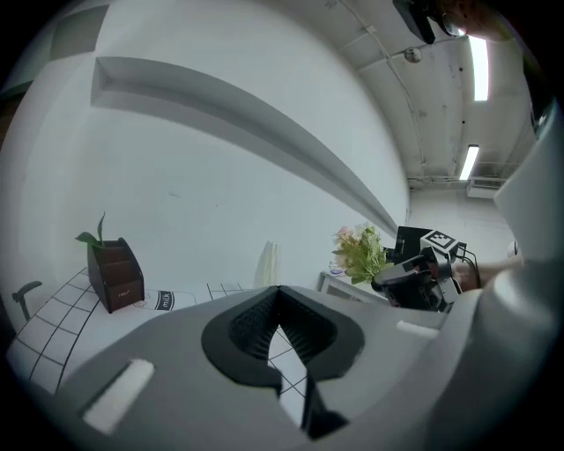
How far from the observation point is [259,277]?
0.361 m

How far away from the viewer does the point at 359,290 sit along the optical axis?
71.9 centimetres

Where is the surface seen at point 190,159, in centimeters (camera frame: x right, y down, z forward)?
(-34.7, -24.6, 43.8)

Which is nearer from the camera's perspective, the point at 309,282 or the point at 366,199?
the point at 309,282

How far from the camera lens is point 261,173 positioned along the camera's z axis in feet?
2.002

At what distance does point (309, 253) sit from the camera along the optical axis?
0.850 meters

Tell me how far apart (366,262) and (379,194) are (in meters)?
1.255

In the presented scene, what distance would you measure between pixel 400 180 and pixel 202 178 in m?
2.896

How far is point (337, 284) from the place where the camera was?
2.790 ft

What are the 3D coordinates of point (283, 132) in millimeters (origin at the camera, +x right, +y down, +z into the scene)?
(19, -451, 592)

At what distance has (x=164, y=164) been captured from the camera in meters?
0.385

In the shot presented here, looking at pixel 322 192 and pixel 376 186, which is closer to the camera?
pixel 322 192

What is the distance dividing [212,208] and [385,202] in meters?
1.680

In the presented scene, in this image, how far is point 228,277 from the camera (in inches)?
22.37

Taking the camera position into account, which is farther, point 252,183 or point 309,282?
point 309,282

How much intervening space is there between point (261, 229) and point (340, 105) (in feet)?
3.228

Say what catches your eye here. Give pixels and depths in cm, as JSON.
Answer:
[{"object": "pale vase", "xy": [267, 263], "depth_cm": 35.7}]

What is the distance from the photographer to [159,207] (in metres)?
0.396
